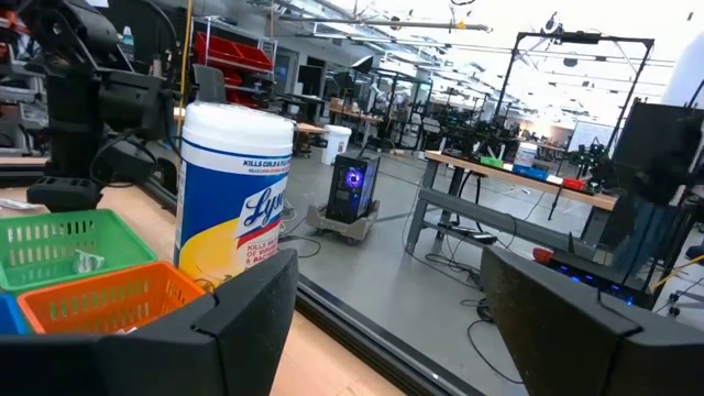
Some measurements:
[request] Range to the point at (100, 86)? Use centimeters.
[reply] 41.0
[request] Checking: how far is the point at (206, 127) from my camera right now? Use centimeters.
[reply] 30.4
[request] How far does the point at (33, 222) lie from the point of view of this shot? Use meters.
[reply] 0.387
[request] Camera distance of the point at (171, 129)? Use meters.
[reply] 0.454
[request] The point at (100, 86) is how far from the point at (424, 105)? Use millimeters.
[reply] 4614
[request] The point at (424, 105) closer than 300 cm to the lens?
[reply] Nope.
